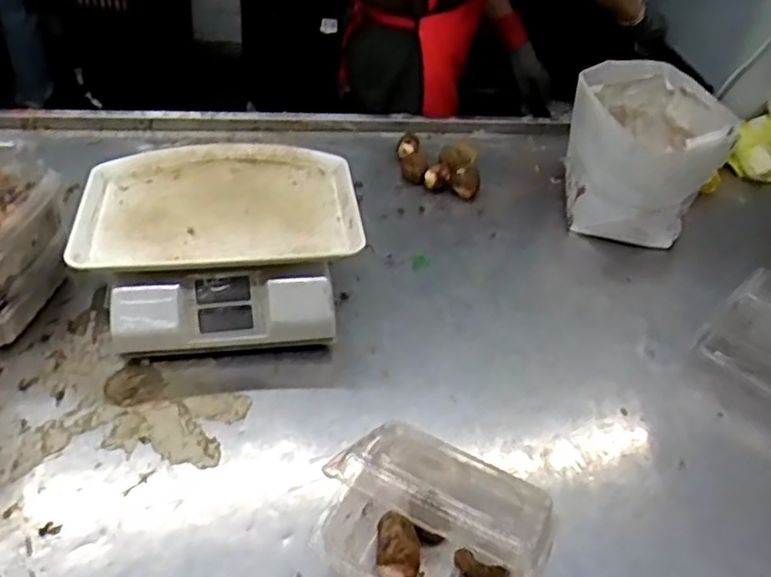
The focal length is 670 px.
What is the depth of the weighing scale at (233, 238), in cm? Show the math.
Opposite edges: (65, 246), (364, 246)
Actual size ≈ 35.3 cm
Apparent size = 364 − 65 = 299 px
Depth = focal length × actual size ÷ apparent size = 670 × 35.3 ÷ 299 = 79.1 cm
